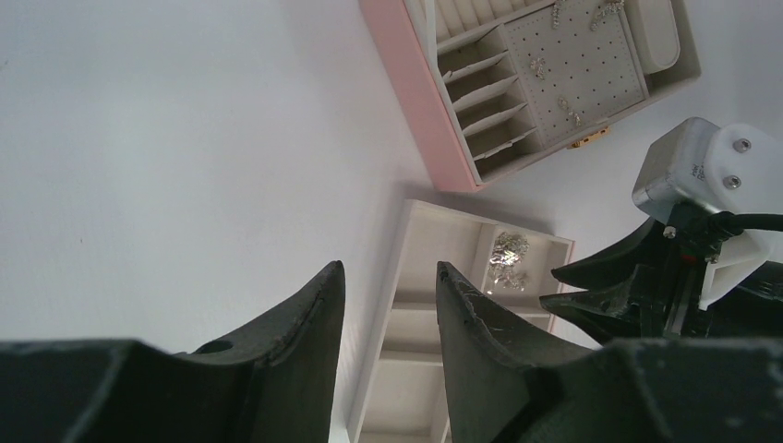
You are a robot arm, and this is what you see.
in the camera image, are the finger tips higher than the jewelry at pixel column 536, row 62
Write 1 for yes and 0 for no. 0
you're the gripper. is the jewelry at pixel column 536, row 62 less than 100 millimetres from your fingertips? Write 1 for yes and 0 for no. 0
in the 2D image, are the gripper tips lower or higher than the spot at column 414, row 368 higher
